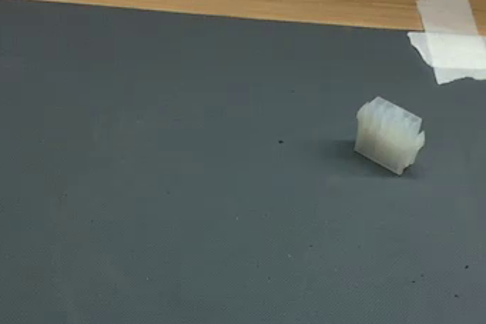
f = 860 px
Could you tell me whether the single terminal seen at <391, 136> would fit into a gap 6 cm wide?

Yes

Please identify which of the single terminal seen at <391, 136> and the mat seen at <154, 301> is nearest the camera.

mat

